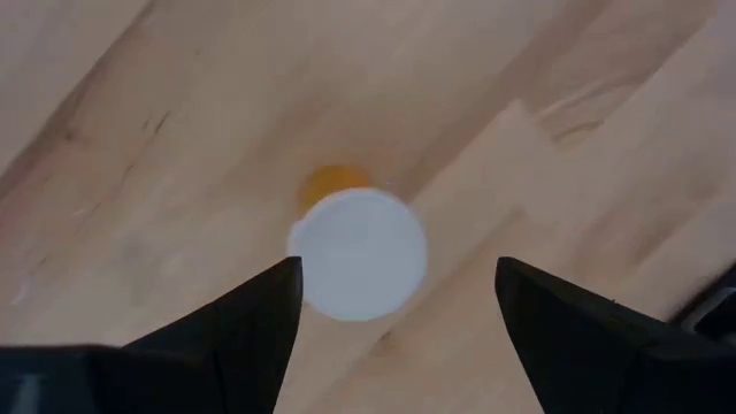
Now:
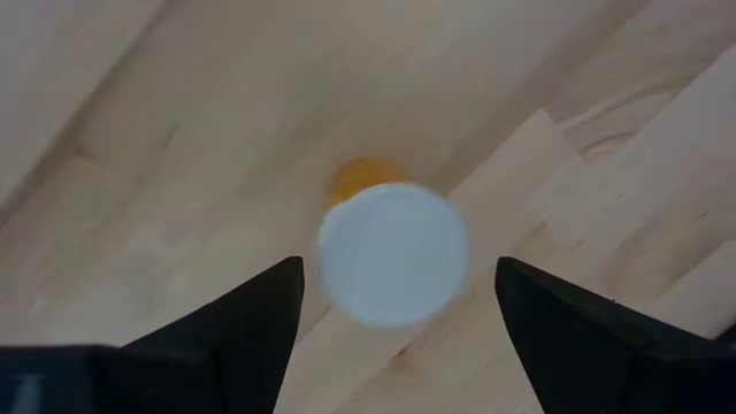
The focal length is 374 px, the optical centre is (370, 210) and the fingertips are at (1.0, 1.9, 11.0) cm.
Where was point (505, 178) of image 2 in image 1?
[483, 166]
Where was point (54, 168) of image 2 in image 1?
[45, 152]
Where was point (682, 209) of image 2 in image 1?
[645, 193]
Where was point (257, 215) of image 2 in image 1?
[241, 207]
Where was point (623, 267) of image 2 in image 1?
[593, 248]
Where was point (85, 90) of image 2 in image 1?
[78, 75]
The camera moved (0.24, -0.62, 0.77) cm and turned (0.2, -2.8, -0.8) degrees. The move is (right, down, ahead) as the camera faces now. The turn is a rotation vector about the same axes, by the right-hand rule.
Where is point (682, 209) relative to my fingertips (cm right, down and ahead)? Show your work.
In image 1: (645, 193)
Lens distortion: small, but the shift is too small to rely on once the turn is undone
Depth by eye: about 20.0 cm
Right of the camera: about 17.0 cm
Down from the camera: about 0.0 cm
From the fingertips = (right, down, depth) - fingertips = (17.0, 0.0, 20.0) - (1.0, 1.9, 11.0) = (16.0, -1.9, 9.0) cm
Would the fingertips close on that exact spot? no
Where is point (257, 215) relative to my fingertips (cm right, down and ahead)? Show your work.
In image 1: (241, 207)
Lens distortion: small
Without the rotation = (241, 207) rotated by (-0.2, 2.8, 0.8) degrees = (261, 207)
Disparity in y = 207 - 215 = -8 px, too small to triangulate
Depth by eye: about 16.9 cm
Right of the camera = (x - centre x) * depth / focal length = (257 - 370) * 16.9 / 374 = -5.1 cm
Down from the camera = (y - centre y) * depth / focal length = (215 - 210) * 16.9 / 374 = 0.2 cm
From the fingertips = (right, down, depth) - fingertips = (-5.1, 0.2, 16.9) - (1.0, 1.9, 11.0) = (-6.1, -1.7, 5.9) cm
Would the fingertips close on that exact spot? no
